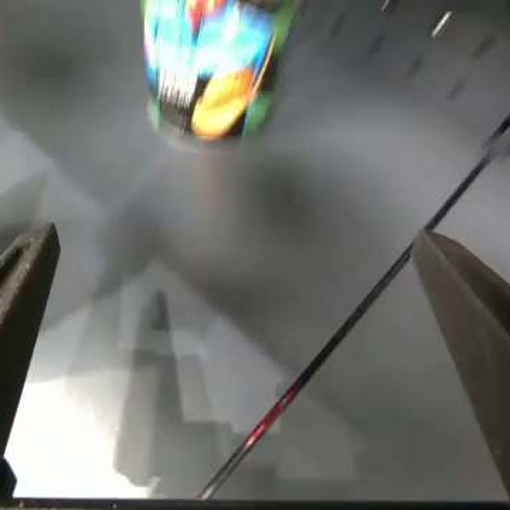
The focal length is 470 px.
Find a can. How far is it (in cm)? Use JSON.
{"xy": [216, 40], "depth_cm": 19.6}
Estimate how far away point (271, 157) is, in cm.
25.9
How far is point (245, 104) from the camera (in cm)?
23.2
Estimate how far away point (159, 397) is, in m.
0.192
